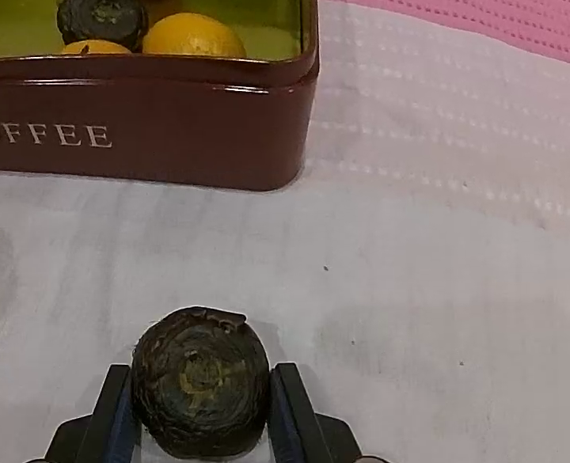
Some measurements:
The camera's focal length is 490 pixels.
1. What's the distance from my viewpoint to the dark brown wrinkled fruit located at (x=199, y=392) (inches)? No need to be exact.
4 inches
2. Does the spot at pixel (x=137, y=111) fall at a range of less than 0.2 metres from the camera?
yes
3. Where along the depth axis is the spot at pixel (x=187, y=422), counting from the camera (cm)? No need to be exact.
10 centimetres
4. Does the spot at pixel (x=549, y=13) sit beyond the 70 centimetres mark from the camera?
no
